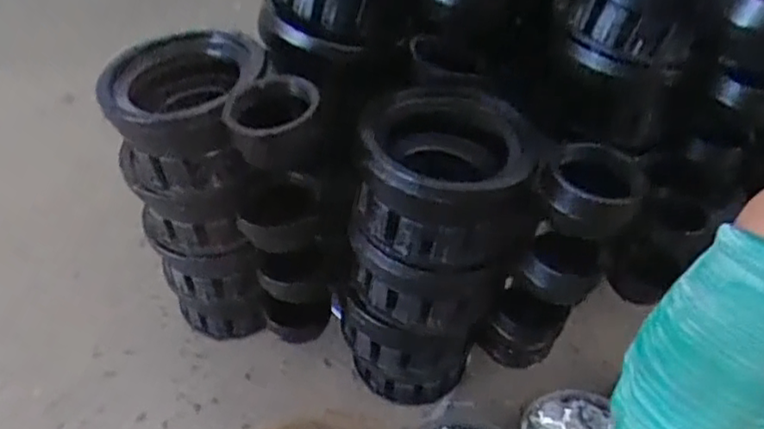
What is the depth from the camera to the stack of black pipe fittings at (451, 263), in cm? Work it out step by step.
Edge pixels: (454, 86), (423, 404)
Actual size across the line of sight: about 32.4 cm
Apparent size = sqrt((454 - 423)^2 + (404 - 86)^2) = 320 px
Focal length: about 660 px
Distance from the camera = focal length * actual size / apparent size = 660 * 32.4 / 320 = 66.8 cm
